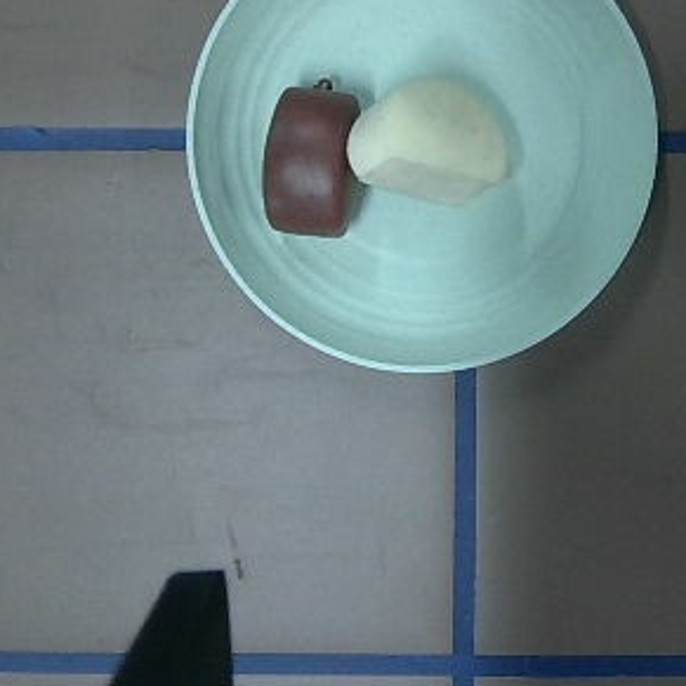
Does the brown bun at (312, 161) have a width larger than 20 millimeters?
Yes.
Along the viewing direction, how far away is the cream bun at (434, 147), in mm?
434
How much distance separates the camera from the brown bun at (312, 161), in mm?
449
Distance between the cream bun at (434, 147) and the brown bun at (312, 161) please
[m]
0.053
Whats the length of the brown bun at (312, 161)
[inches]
2.5
